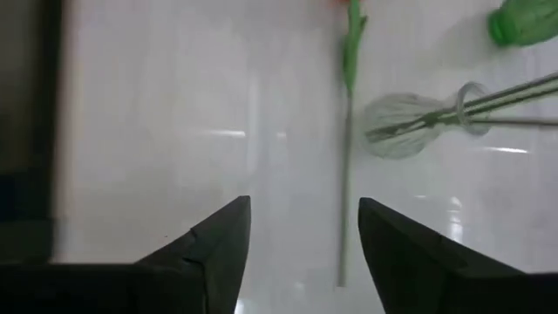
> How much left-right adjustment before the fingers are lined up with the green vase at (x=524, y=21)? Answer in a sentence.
Measured sideways from the fingers, the position of the green vase at (x=524, y=21) is 29.3 cm right.
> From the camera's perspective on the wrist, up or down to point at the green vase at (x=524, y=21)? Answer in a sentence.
In my own camera frame, to point at the green vase at (x=524, y=21) I have to go up.
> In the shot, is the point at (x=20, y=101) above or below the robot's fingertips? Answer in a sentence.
The point at (x=20, y=101) appears above the robot's fingertips in the shot.
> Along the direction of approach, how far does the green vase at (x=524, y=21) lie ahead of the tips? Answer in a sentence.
The green vase at (x=524, y=21) lies ahead of the gripper tips, along the gripper axis, by 28.9 cm.
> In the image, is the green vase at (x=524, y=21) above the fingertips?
Yes.
